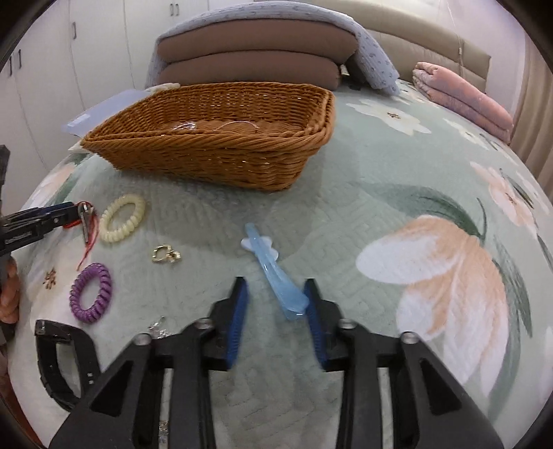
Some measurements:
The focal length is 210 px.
(1) Find the depth of the spot at pixel column 94, row 195. Use centimeters. Leave out the unit.
Solution: 19.2
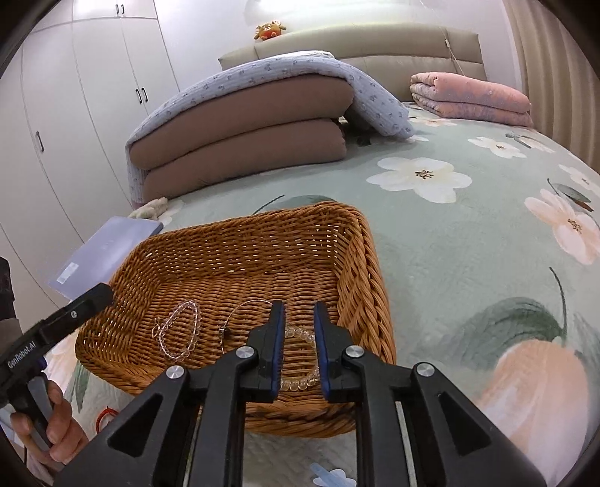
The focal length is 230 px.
(2) Find the depth of the spot at pixel column 161, row 231. Use centimeters. Leave out the unit.
Solution: 43.6
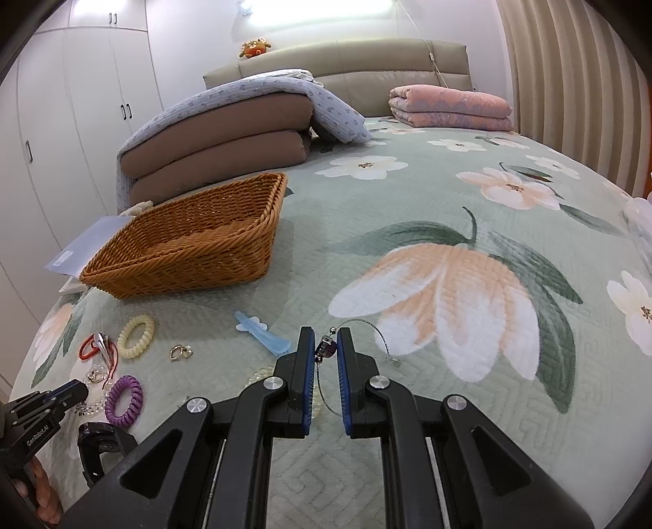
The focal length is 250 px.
(3) Find the depth of the spot at pixel column 399, row 296. Use centimeters. Leave out the unit.
Solution: 19.8
